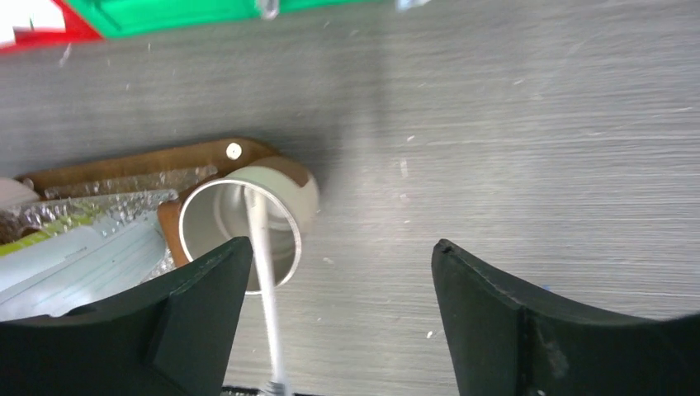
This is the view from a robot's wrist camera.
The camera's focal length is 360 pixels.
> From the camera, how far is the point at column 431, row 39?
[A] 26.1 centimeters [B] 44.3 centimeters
[A] 26.1 centimeters
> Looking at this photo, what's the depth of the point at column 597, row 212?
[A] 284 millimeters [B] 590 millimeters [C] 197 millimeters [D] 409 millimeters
[A] 284 millimeters
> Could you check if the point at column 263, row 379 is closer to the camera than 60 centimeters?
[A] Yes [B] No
[A] Yes
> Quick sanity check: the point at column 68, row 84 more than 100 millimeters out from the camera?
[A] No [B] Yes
[B] Yes
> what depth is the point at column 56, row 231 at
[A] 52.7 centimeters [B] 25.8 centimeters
[B] 25.8 centimeters
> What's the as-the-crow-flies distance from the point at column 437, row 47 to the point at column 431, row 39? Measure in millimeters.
7 millimeters.
